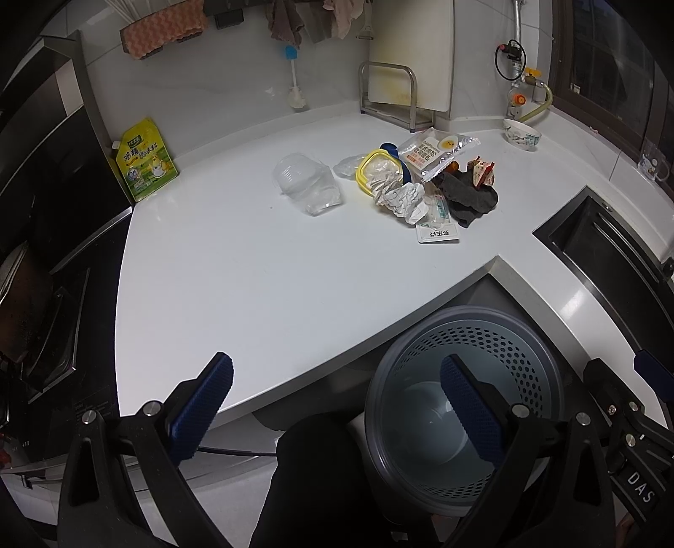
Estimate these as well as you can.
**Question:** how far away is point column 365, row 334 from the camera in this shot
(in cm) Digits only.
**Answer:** 23.3

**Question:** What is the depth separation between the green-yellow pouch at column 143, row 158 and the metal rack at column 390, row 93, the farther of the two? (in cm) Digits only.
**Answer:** 8.9

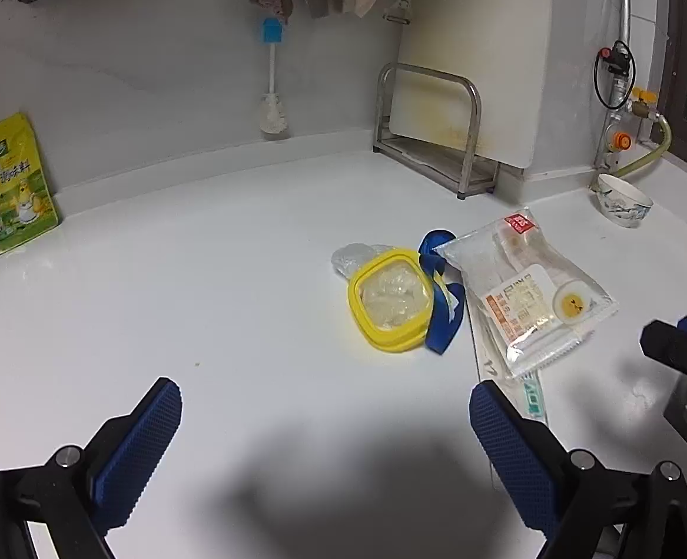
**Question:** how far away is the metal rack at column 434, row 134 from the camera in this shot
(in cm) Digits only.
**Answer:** 49.9

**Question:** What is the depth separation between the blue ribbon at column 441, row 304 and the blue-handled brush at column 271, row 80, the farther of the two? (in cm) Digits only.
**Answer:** 23.4

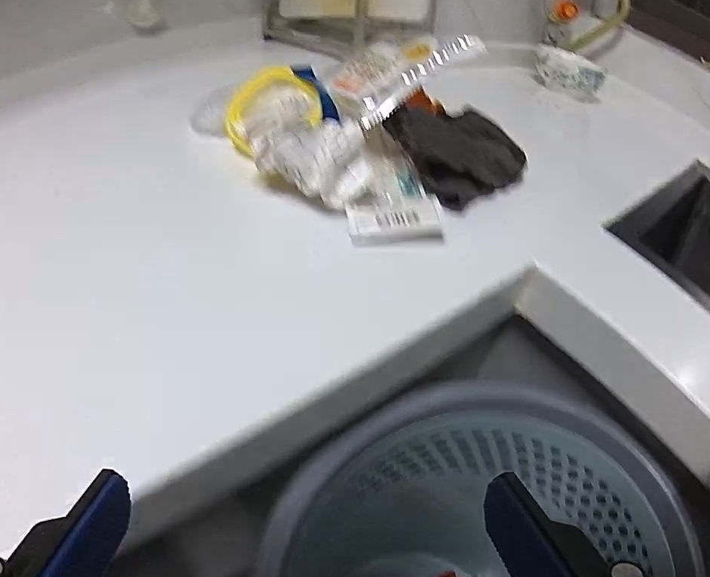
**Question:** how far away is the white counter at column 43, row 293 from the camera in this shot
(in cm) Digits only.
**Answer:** 20.1

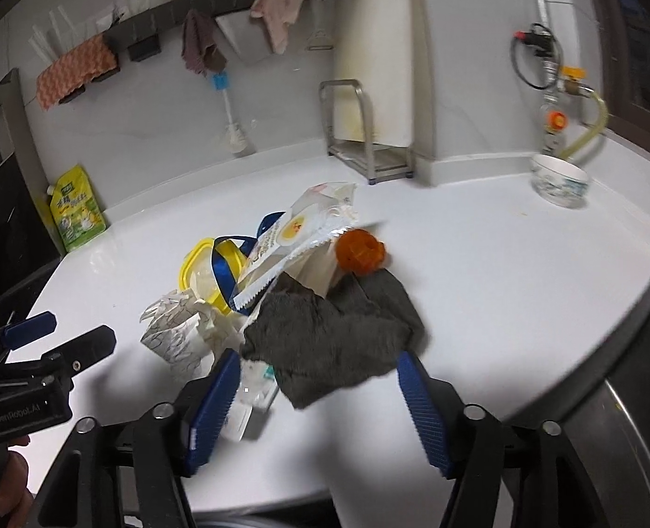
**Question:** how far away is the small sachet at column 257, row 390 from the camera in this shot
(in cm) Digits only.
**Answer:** 18.3

